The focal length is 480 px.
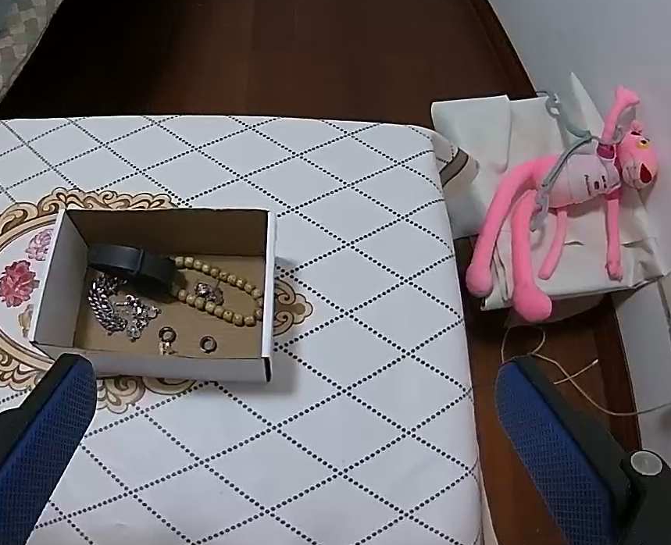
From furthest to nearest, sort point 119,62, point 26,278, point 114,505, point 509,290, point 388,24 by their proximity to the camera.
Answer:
point 388,24, point 119,62, point 509,290, point 26,278, point 114,505

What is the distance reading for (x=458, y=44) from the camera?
4.297 ft

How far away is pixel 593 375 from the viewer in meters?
0.866

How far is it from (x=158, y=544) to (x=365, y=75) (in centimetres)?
117.3

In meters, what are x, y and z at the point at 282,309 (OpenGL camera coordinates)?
(-0.045, -0.032, -0.411)

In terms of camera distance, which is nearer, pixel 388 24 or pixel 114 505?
pixel 114 505

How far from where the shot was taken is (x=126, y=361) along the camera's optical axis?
325mm

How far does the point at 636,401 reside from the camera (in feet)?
2.514

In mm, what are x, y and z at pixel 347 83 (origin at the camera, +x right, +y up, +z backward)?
(35, 485, -1178)

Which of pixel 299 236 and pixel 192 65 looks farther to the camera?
pixel 192 65

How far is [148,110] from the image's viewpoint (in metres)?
1.076

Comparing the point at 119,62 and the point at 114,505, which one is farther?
the point at 119,62

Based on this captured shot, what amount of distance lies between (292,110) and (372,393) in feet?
2.923

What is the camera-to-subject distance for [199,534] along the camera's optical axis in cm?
32.0

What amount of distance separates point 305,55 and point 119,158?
897mm

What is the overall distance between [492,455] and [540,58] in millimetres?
931

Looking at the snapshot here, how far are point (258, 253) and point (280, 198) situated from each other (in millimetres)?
69

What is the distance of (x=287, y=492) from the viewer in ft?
1.129

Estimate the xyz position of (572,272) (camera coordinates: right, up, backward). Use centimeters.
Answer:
(40.2, -0.8, -74.6)

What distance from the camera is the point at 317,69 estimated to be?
1190mm

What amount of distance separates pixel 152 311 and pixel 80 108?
3.092ft

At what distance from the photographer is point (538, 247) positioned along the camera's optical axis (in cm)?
76.6

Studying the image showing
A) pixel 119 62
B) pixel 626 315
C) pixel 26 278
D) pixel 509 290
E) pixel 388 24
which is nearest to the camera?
pixel 26 278
